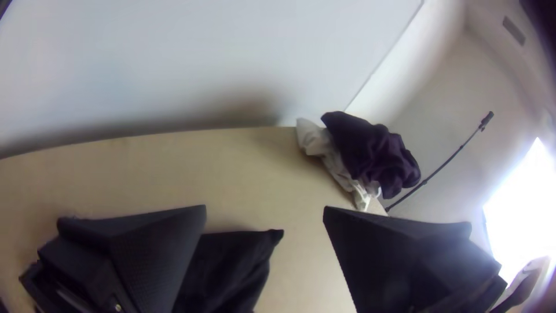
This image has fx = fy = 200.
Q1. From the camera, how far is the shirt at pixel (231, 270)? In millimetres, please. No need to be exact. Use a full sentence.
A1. Measured from the camera, the shirt at pixel (231, 270) is 240 millimetres away.

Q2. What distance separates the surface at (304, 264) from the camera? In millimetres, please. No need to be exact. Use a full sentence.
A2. Relative to the camera, the surface at (304, 264) sits at a depth of 317 millimetres.

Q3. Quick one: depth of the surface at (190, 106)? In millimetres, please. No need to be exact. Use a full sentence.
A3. The distance between the lens and the surface at (190, 106) is 501 millimetres.

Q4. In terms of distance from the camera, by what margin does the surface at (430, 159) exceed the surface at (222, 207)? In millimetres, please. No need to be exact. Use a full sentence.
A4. The extra depth of the surface at (430, 159) over the surface at (222, 207) is 958 millimetres.

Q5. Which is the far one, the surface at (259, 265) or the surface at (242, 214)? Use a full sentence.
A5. Of the surface at (259, 265) and the surface at (242, 214), the camera is farther from the surface at (242, 214).

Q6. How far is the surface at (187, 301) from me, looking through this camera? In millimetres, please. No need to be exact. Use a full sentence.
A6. The distance from the camera to the surface at (187, 301) is 198 millimetres.

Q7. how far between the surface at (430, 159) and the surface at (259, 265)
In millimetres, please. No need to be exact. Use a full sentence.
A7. The 3D distance between the surface at (430, 159) and the surface at (259, 265) comes to 1774 millimetres.

